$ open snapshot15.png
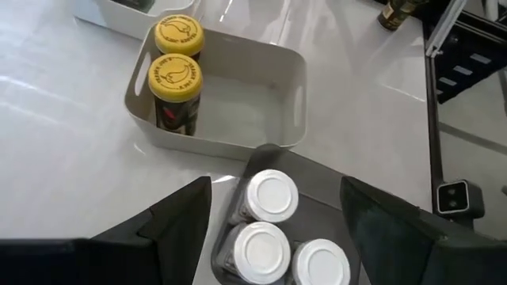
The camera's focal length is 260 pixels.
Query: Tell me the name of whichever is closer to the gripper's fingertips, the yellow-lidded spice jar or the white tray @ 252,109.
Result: yellow-lidded spice jar
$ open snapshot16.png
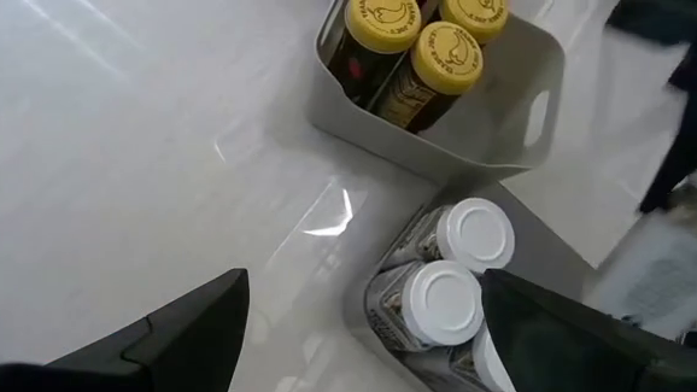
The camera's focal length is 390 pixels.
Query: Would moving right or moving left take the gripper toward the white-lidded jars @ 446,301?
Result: right
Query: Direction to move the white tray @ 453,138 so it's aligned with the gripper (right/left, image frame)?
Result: left
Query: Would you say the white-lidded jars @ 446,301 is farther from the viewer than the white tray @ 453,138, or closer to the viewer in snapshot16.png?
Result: closer
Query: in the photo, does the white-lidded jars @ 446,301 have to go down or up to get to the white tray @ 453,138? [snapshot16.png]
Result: up
